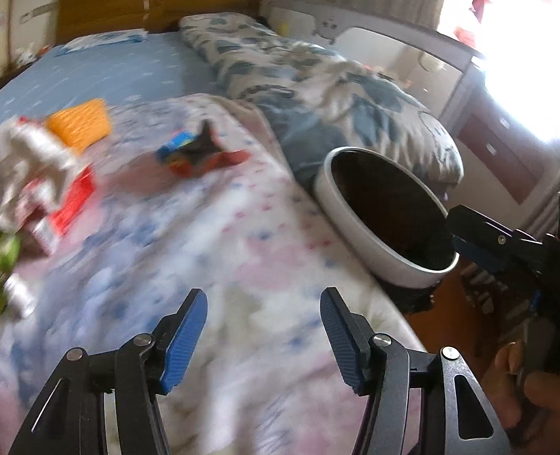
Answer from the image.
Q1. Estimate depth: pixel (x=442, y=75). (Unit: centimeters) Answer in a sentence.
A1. The distance from the camera to pixel (x=442, y=75) is 63.3 cm.

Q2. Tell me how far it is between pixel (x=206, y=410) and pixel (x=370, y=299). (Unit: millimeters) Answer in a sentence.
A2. From pixel (x=206, y=410) to pixel (x=370, y=299) it is 142 mm.

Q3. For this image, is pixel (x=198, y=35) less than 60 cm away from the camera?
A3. No.

